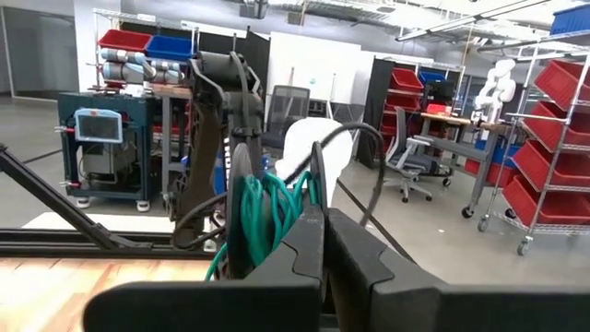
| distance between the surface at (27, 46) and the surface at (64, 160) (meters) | 4.38 |
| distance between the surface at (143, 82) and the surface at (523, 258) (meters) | 3.23 |
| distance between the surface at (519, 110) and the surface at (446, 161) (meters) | 1.03 |
